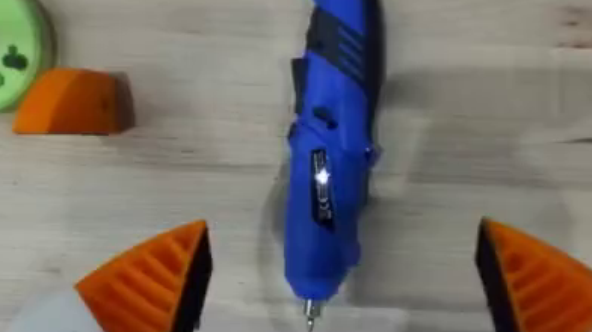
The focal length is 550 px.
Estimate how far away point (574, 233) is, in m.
0.371
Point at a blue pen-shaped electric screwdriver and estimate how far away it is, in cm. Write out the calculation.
Pixel: (337, 70)
Edge pixels: (290, 146), (377, 150)
Size in the image = sqrt((377 - 290)^2 + (150 - 146)^2) = 87 px
True size ≈ 5.4 cm
Depth = focal length * true size / size in the image = 550 * 5.4 / 87 = 34.1 cm
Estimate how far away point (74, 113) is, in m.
0.311
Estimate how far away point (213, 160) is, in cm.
37.4
